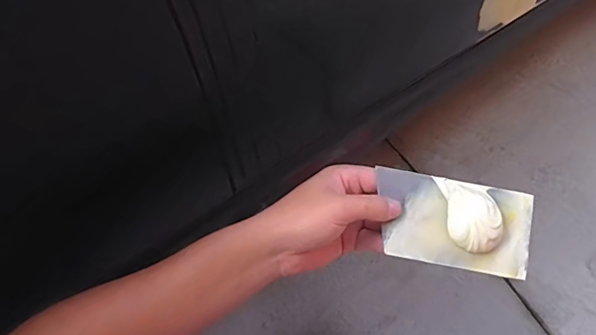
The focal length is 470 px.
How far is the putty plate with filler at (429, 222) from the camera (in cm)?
40.2
